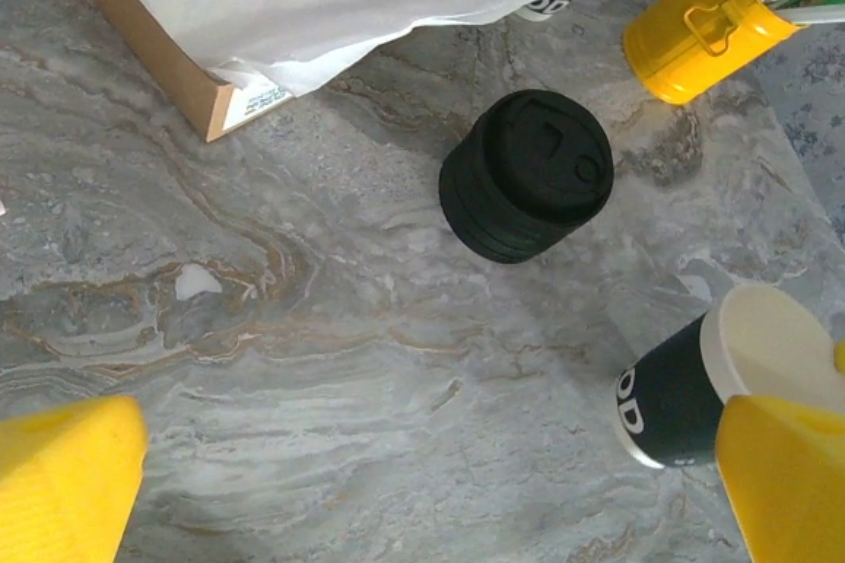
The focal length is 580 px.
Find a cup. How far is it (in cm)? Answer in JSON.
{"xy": [756, 344], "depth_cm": 28.0}
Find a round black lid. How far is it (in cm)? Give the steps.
Location: (546, 145)
Edges: (490, 126), (612, 187)
Size in pixels = sqrt((612 - 490)^2 + (187 - 126)^2) = 136 px
Actual size ≈ 8.1 cm
Distance = focal length * actual size / size in pixels = 580 * 8.1 / 136 = 34.5 cm
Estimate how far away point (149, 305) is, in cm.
27.3
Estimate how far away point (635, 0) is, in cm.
54.8
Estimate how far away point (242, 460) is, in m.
0.267
